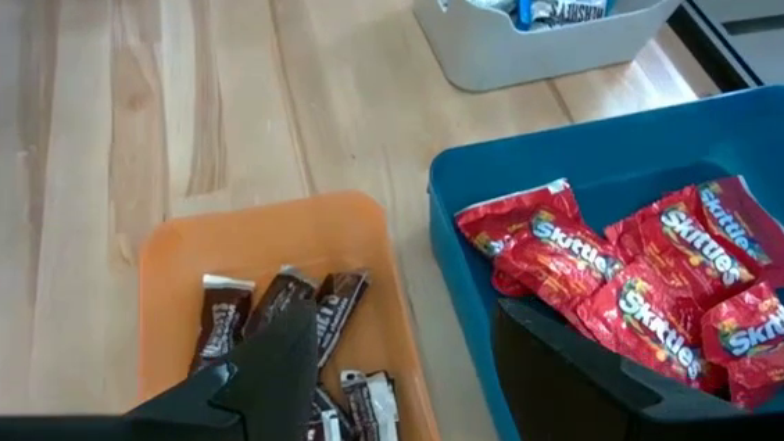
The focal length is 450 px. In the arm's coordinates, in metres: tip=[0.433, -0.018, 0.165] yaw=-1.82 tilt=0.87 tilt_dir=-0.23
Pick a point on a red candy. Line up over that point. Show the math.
Red candy: pixel (756, 344)
Going straight down, the gripper lands at: (402, 418)
Gap right in the picture ≈ 0.202 m
Gap up in the picture ≈ 0.038 m
Picture right, in the arm's axes = (cos(yaw), sin(yaw)) = (cos(-1.82), sin(-1.82)) = (-0.247, -0.969)
Picture up, in the arm's axes = (-sin(yaw), cos(yaw)) = (0.969, -0.247)
Move = gap right × picture right + gap up × picture up = 0.202 × (-0.247, -0.969) + 0.038 × (0.969, -0.247) = (-0.013, -0.205) m
Goal = tip + move = (0.433, -0.018) + (-0.013, -0.205) = (0.420, -0.223) m
Length of the move = √((-0.013)² + (-0.205)²) = 0.205 m
Lined up already (within 0.02 m)? 0.205 ≥ 0.02, so no
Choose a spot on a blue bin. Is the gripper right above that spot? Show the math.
Blue bin: pixel (630, 157)
Going straight down, the gripper lands at: (402, 418)
Gap right in the picture ≈ 0.163 m
Gap up in the picture ≈ 0.169 m
Picture right, in the arm's axes = (cos(yaw), sin(yaw)) = (cos(-1.82), sin(-1.82)) = (-0.247, -0.969)
Picture up, in the arm's axes = (-sin(yaw), cos(yaw)) = (0.969, -0.247)
Move = gap right × picture right + gap up × picture up = 0.163 × (-0.247, -0.969) + 0.169 × (0.969, -0.247) = (0.124, -0.200) m
Goal = tip + move = (0.433, -0.018) + (0.124, -0.200) = (0.557, -0.218) m
Length of the move = √(0.124² + (-0.200)²) = 0.235 m
Lined up (within 0.02 m)? 0.235 ≥ 0.02, so no
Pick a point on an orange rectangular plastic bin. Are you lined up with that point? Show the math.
Orange rectangular plastic bin: pixel (322, 233)
Going straight down, the gripper lands at: (402, 418)
Gap right in the picture ≈ -0.045 m
Gap up in the picture ≈ 0.103 m
Picture right, in the arm's axes = (cos(yaw), sin(yaw)) = (cos(-1.82), sin(-1.82)) = (-0.247, -0.969)
Picture up, in the arm's axes = (-sin(yaw), cos(yaw)) = (0.969, -0.247)
Move = gap right × picture right + gap up × picture up = -0.045 × (-0.247, -0.969) + 0.103 × (0.969, -0.247) = (0.111, 0.018) m
Goal = tip + move = (0.433, -0.018) + (0.111, 0.018) = (0.544, 0.000) m
Length of the move = √(0.111² + 0.018²) = 0.112 m
Lined up (within 0.02 m)? 0.112 ≥ 0.02, so no
